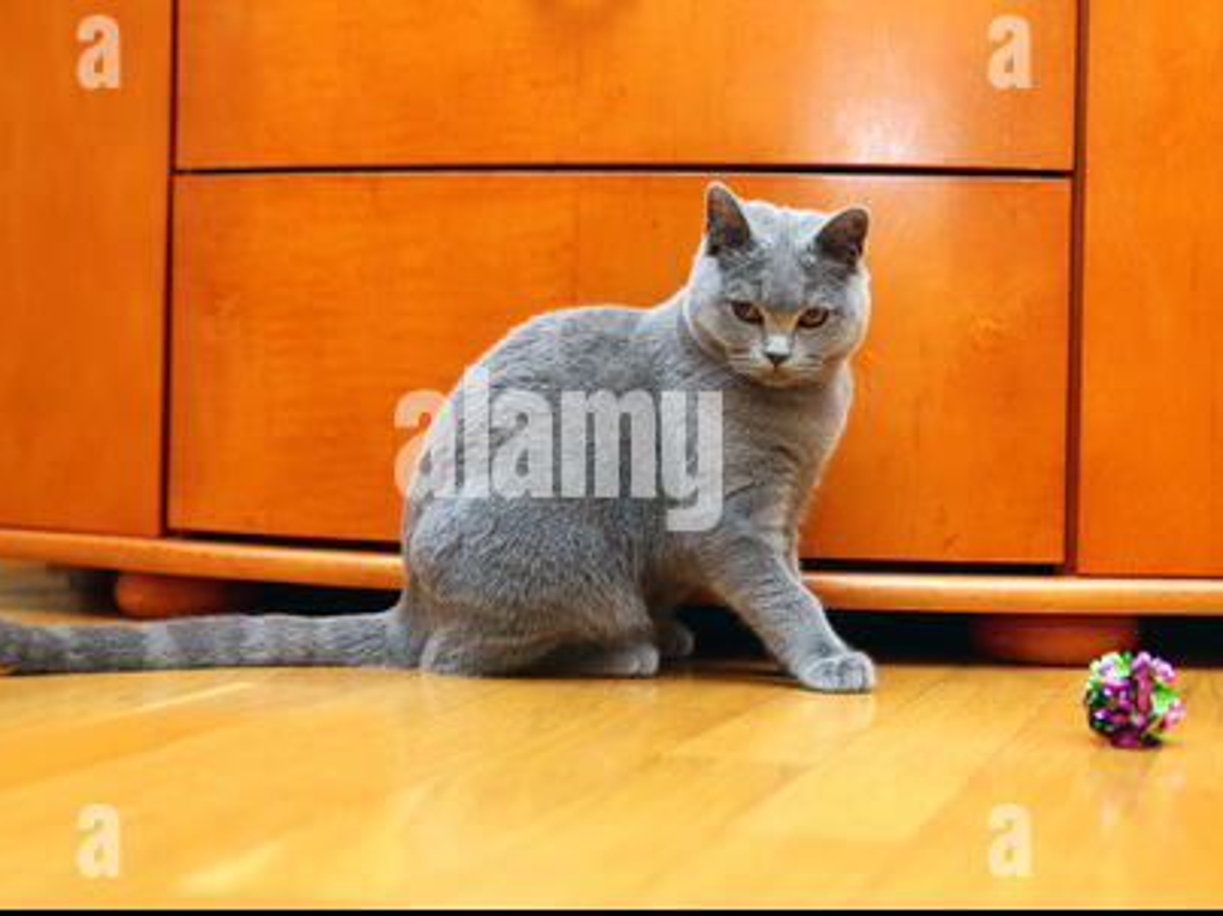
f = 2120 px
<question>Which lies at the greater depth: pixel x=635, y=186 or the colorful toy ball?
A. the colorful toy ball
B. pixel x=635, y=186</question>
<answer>B. pixel x=635, y=186</answer>
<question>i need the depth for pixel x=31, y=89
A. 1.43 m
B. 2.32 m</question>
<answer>A. 1.43 m</answer>
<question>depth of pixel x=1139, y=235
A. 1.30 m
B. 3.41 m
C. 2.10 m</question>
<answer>A. 1.30 m</answer>
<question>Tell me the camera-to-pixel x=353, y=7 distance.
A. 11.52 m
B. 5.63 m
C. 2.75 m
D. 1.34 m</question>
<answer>D. 1.34 m</answer>
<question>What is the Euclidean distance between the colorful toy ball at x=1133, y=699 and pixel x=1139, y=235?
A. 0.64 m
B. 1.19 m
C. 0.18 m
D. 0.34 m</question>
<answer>D. 0.34 m</answer>
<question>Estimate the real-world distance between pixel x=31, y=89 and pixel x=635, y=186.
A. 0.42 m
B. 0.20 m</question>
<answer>A. 0.42 m</answer>
